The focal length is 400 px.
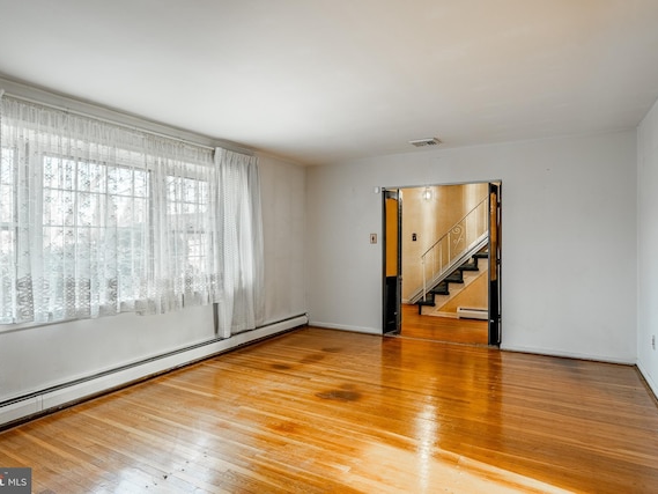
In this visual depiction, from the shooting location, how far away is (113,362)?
3862mm

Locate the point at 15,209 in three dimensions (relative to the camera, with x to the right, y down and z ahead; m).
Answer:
(-2.42, -0.29, 3.03)

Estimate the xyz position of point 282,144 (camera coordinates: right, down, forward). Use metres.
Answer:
(-0.61, -1.35, 5.21)

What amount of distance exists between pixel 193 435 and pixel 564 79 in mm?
3893

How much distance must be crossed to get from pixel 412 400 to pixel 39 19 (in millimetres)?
3768

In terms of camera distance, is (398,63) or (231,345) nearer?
(398,63)

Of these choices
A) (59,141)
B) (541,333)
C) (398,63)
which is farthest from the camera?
(541,333)

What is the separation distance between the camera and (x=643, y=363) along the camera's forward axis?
13.9 feet

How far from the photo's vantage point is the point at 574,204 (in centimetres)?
487

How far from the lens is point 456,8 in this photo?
215 cm

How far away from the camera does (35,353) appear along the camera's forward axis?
10.6 feet

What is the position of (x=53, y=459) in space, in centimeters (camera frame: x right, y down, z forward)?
(-178, 138, 255)

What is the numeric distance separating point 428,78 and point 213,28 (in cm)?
163

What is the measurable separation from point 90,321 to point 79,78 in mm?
2097

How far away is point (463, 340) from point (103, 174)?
195 inches

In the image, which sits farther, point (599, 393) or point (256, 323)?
point (256, 323)

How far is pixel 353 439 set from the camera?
112 inches

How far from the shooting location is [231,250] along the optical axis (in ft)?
16.6

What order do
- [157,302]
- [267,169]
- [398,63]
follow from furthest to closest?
[267,169] → [157,302] → [398,63]

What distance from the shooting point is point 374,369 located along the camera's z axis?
4.44m

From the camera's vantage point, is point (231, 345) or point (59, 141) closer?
point (59, 141)

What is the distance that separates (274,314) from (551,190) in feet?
13.6

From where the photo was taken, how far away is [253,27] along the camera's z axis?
2.32m
